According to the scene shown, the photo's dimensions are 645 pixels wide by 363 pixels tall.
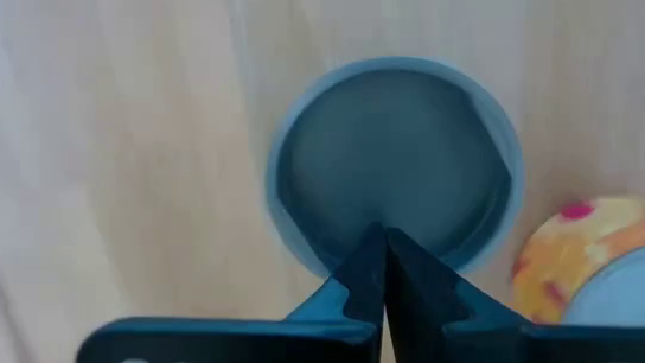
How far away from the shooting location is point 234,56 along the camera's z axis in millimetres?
268

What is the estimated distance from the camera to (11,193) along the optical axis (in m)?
0.31

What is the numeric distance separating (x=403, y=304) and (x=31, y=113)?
12.50 inches

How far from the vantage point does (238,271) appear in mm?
323

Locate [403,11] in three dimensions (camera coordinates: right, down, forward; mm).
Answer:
(55, -115, 254)

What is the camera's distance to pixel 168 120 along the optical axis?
0.28 metres

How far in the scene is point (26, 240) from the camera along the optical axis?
12.70 inches

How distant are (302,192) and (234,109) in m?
0.17

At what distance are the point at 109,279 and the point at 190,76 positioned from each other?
7.35 inches

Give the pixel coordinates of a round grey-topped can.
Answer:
[393, 163]

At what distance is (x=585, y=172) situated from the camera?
28.2cm

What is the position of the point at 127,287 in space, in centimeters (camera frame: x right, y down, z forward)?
(-16.4, 9.0, 33.3)

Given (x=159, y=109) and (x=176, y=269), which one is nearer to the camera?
(x=159, y=109)

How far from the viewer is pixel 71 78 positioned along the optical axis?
0.914 ft

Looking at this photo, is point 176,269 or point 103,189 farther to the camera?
point 176,269

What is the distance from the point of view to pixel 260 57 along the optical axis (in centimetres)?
26.7

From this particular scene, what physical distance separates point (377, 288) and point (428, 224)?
2.85 inches

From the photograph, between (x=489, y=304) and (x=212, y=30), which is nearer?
(x=489, y=304)
